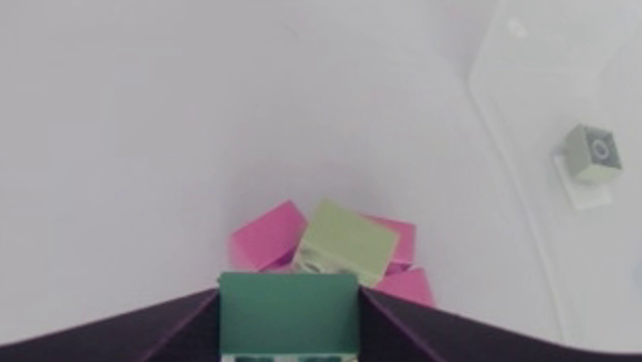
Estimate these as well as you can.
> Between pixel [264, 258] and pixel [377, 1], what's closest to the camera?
pixel [264, 258]
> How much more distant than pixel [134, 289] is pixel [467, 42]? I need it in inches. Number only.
4.9
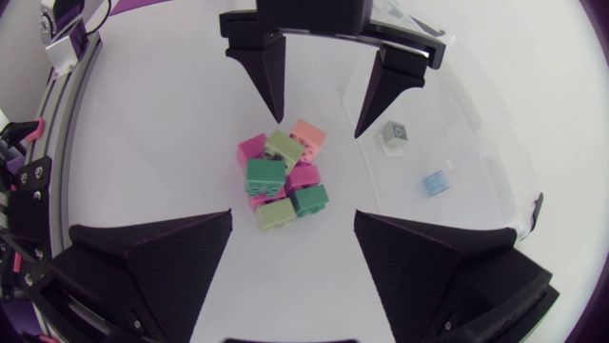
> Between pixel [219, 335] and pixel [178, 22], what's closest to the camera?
pixel [219, 335]
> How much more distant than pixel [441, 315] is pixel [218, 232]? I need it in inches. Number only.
2.1
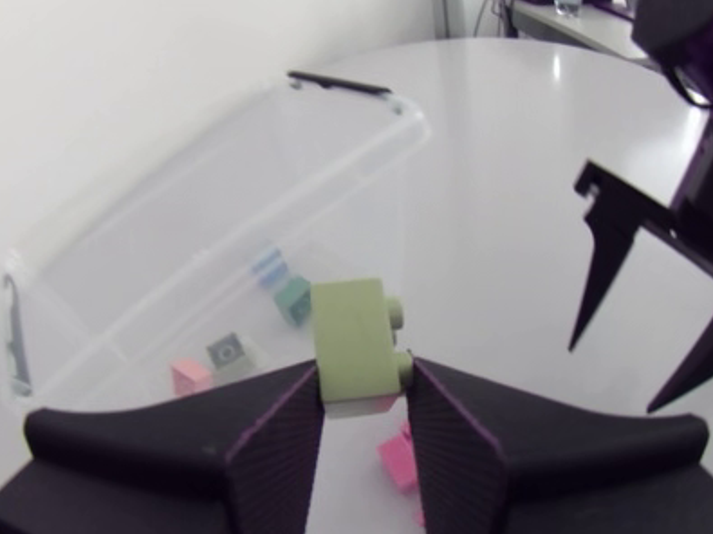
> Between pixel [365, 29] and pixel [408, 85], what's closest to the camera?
pixel [408, 85]
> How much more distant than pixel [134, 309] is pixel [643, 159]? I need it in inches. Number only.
10.8
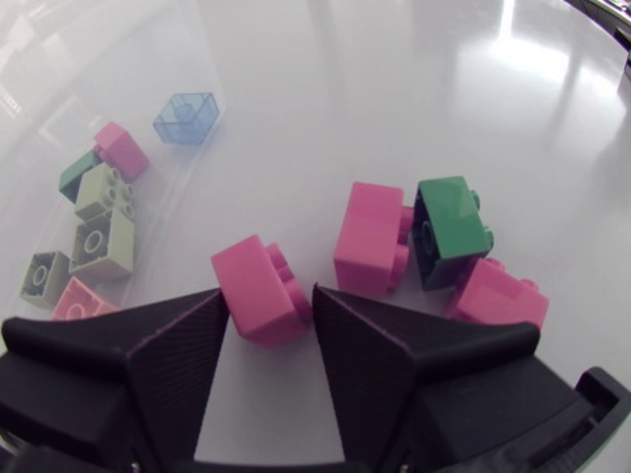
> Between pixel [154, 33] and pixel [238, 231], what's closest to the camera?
pixel [238, 231]
